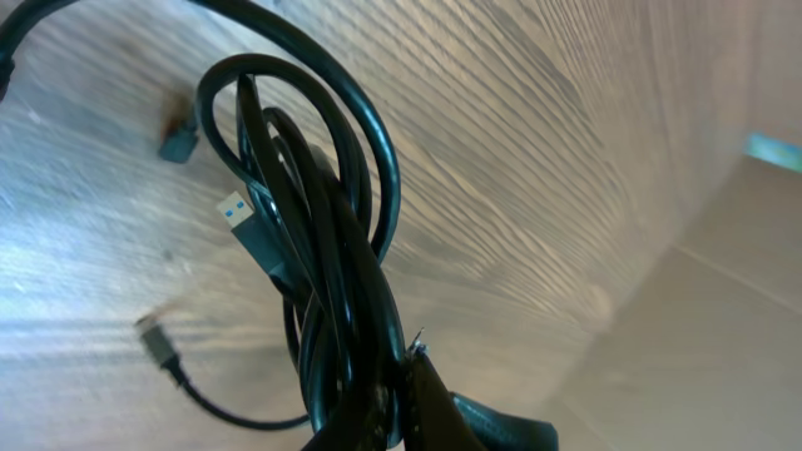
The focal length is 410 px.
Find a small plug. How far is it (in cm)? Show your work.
Position in the image: (179, 143)
Endpoints: (171, 161), (190, 118)
Span in pixels = sqrt((190 - 171)^2 + (161 - 118)^2) = 47 px
Real span: about 2.2 cm
Depth = focal length * real span / span in pixels = 410 * 2.2 / 47 = 19.2 cm
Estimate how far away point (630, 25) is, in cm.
35.0
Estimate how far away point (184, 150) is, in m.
0.193
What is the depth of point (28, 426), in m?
0.218
